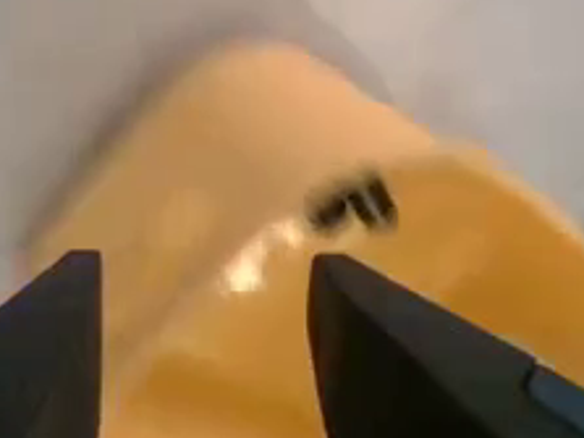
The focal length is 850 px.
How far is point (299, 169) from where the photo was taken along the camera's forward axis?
0.150m

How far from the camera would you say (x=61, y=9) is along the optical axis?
0.552 ft

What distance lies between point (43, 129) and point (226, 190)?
0.178 ft

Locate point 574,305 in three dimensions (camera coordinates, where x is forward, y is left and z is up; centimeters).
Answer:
(24.7, -7.2, -2.2)

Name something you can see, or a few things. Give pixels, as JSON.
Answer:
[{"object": "dark battery", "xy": [352, 208]}]

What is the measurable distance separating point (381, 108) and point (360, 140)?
23mm

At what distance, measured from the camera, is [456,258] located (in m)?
0.271

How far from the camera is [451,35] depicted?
0.233 meters

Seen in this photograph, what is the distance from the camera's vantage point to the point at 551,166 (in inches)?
11.59

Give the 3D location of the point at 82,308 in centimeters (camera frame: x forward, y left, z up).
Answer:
(9.1, 2.3, -1.0)

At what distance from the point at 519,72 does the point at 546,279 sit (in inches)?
2.28

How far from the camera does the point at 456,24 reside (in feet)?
0.759

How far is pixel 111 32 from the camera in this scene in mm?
178

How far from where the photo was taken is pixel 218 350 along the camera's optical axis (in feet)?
0.830

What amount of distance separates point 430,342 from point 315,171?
0.231 feet
